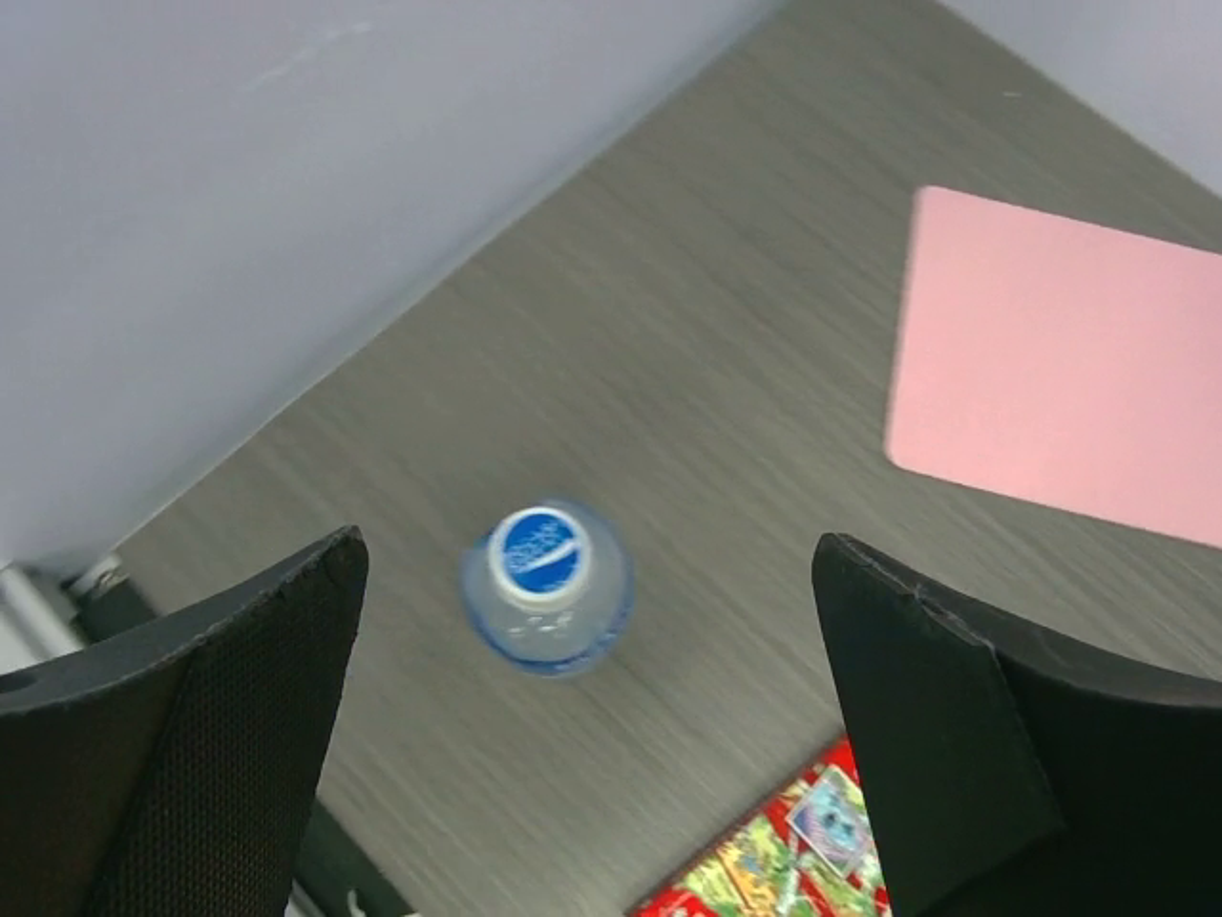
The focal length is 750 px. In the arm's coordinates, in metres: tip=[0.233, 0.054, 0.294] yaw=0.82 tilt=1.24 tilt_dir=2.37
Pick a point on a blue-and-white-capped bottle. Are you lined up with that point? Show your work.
Blue-and-white-capped bottle: pixel (548, 574)
Where the gripper would land, going straight down: (579, 626)
Gap right in the image ≈ -0.010 m
Gap up in the image ≈ 0.012 m
Image right, in the arm's axes = (cos(yaw), sin(yaw)) = (cos(0.82), sin(0.82)) = (0.682, 0.731)
Image up, in the arm's axes = (-sin(yaw), cos(yaw)) = (-0.731, 0.682)
Move = gap right * image right + gap up * image up = -0.010 * (0.682, 0.731) + 0.012 * (-0.731, 0.682) = (-0.016, 0.001) m
Target = tip + move = (0.233, 0.054) + (-0.016, 0.001) = (0.217, 0.055) m
Distance to move = sqrt((-0.016)^2 + 0.001^2) = 0.016 m
Lined up (within 0.02 m)? 0.016 < 0.02, so yes
